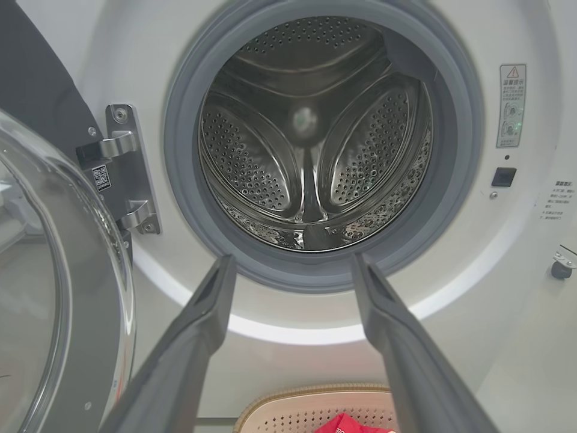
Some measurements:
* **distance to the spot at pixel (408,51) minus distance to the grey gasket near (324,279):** -6.3 cm
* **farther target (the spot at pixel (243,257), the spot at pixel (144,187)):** the spot at pixel (243,257)
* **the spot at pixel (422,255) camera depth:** 30.8 cm
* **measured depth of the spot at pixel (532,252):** 30.6 cm
